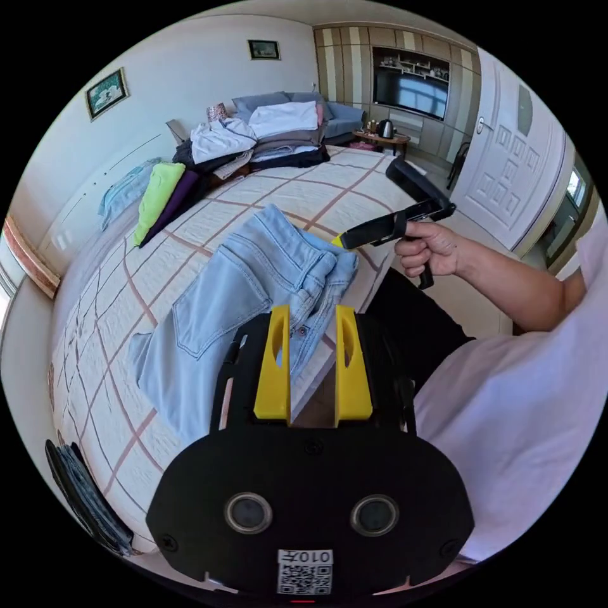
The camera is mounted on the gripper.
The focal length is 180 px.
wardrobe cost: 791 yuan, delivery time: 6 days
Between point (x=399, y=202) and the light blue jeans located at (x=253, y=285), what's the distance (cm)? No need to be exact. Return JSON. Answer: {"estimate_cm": 55}
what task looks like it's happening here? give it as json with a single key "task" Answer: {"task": "folding clothes on a bed"}
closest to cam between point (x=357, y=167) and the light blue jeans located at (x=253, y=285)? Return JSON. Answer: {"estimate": "light blue jeans located at (x=253, y=285)"}
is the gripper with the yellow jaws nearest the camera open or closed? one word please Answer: open
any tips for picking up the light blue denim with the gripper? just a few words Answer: pinch the waistband and lift gently
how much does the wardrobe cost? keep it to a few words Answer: 791 yuan
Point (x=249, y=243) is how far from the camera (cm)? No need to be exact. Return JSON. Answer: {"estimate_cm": 31}
